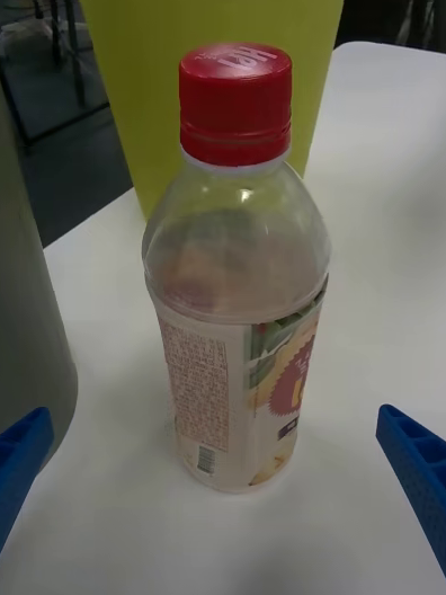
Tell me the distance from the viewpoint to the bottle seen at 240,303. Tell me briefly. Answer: The estimated depth of the bottle seen at 240,303 from the camera is 13.9 centimeters.
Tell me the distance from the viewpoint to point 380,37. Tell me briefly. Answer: The estimated depth of point 380,37 from the camera is 121.2 centimeters.
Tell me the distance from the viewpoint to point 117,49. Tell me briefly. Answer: The estimated depth of point 117,49 from the camera is 28.8 centimeters.
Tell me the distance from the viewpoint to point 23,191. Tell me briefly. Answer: The estimated depth of point 23,191 from the camera is 19.0 centimeters.
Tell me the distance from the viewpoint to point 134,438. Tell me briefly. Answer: The estimated depth of point 134,438 from the camera is 26.9 centimeters.
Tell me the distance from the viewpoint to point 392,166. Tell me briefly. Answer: The estimated depth of point 392,166 from the camera is 48.4 centimeters.
